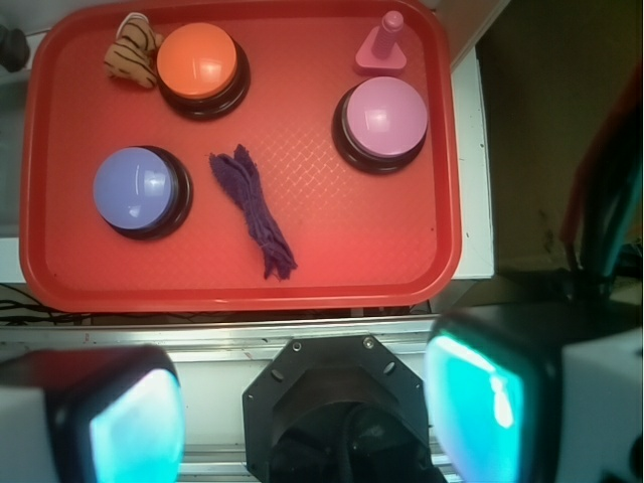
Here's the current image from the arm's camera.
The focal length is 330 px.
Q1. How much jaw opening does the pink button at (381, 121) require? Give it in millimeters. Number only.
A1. 68

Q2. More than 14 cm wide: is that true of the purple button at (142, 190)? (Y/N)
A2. N

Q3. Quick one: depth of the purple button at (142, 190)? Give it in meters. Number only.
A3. 0.263

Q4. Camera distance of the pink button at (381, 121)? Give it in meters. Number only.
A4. 0.269

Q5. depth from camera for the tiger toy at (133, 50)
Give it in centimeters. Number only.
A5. 26.1

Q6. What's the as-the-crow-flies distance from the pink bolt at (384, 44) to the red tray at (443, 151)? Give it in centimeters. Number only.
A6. 10.3

